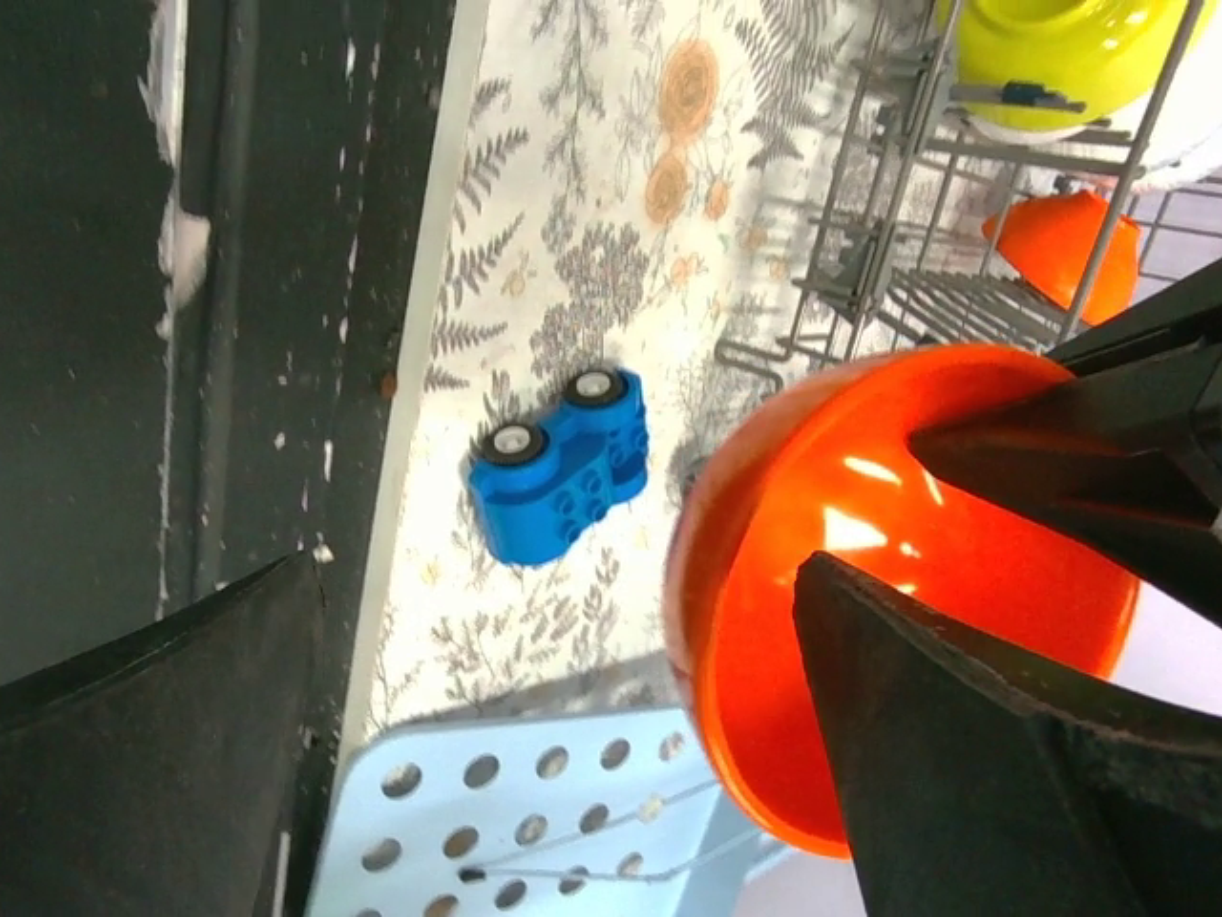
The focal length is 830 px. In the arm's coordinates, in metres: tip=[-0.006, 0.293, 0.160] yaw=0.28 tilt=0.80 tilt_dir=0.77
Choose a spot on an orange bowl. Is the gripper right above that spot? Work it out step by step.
Orange bowl: at (812, 486)
Where the gripper would land: (212, 337)
Offset right in the picture ≈ 0.080 m
Offset up in the picture ≈ -0.015 m
Picture right, in the arm's axes = (cos(yaw), sin(yaw)) = (cos(0.28), sin(0.28)) = (0.961, 0.276)
Picture up, in the arm's axes = (-sin(yaw), cos(yaw)) = (-0.276, 0.961)
Move = offset right × picture right + offset up × picture up = 0.080 × (0.961, 0.276) + (-0.015) × (-0.276, 0.961) = (0.081, 0.008) m
Target = tip + move = (-0.006, 0.293) + (0.081, 0.008) = (0.075, 0.301) m
Distance to move = √(0.081² + 0.008²) = 0.081 m
Lined up (within 0.02 m)? 0.081 ≥ 0.02, so no
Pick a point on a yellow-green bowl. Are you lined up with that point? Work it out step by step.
Yellow-green bowl: at (1077, 46)
Where the gripper would land: (212, 337)
Offset right in the picture ≈ 0.332 m
Offset up in the picture ≈ 0.069 m
Picture right, in the arm's axes = (cos(yaw), sin(yaw)) = (cos(0.28), sin(0.28)) = (0.961, 0.276)
Picture up, in the arm's axes = (-sin(yaw), cos(yaw)) = (-0.276, 0.961)
Move = offset right × picture right + offset up × picture up = 0.332 × (0.961, 0.276) + 0.069 × (-0.276, 0.961) = (0.300, 0.158) m
Target = tip + move = (-0.006, 0.293) + (0.300, 0.158) = (0.294, 0.451) m
Distance to move = √(0.300² + 0.158²) = 0.339 m
Lined up (within 0.02 m)? 0.339 ≥ 0.02, so no
